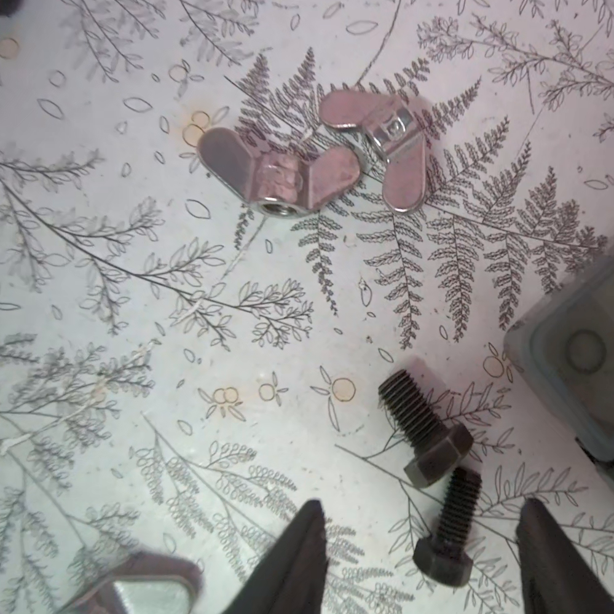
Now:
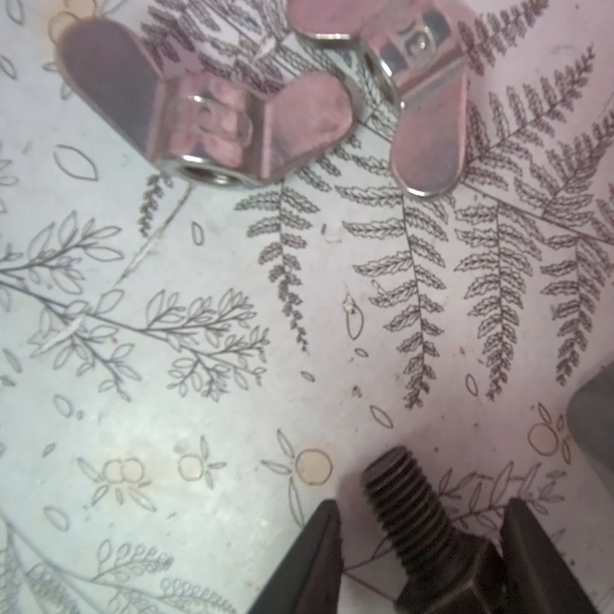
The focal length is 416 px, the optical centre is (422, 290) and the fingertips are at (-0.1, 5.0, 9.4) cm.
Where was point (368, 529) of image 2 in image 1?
[380, 430]
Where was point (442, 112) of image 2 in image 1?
[412, 163]
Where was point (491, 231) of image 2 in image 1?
[450, 233]
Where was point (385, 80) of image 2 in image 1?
[377, 148]
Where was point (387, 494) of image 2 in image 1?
[392, 395]
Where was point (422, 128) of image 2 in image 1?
[400, 173]
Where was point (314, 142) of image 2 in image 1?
[337, 187]
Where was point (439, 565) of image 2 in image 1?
[428, 434]
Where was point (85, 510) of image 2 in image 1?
[202, 421]
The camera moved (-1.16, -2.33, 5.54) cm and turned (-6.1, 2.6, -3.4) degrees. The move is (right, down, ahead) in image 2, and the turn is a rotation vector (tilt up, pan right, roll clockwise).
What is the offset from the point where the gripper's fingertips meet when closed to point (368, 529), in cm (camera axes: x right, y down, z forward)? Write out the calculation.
Same point in image 1: (380, 430)
Lens distortion: small
Without the rotation = (380, 430) rotated by (6.1, -2.6, 3.4) degrees = (356, 380)
Parallax in y = 380 - 529 = -149 px
Pixels from centre = 380 - 290 = 90 px
Depth = (focal length × move down - pixels from centre × move ahead) / parallax = (416 × (-2.33) - 90 × 5.54) / (-149) = (-969.28 - 498.6) / (-149) = -1467.88 / (-149) = 9.9 cm
Right of the camera ≈ -1.3 cm
Down from the camera ≈ 5.3 cm
From the fingertips = (right, down, depth) - fingertips = (-1.3, 5.3, 9.9) - (-0.1, 5.0, 9.4) = (-1.2, 0.3, 0.5) cm
If I closed now, would that point be between the fingertips? yes
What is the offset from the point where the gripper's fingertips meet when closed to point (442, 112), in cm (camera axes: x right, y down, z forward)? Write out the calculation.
Same point in image 1: (412, 163)
Lens distortion: small
Without the rotation = (412, 163) rotated by (6.1, -2.6, 3.4) degrees = (402, 112)
Parallax in x = 402 - 442 = -40 px
Pixels from centre = 402 - 422 = -20 px
Depth = (focal length × move right - pixels from centre × move ahead) / parallax = (416 × (-1.16) - (-20) × 5.54) / (-40) = (-482.56 - (-110.8)) / (-40) = -371.76 / (-40) = 9.3 cm
Right of the camera ≈ 0.5 cm
Down from the camera ≈ -3.7 cm
From the fingertips = (right, down, depth) - fingertips = (0.5, -3.7, 9.3) - (-0.1, 5.0, 9.4) = (0.6, -8.7, -0.1) cm
If I closed now, would that point be between the fingertips? no
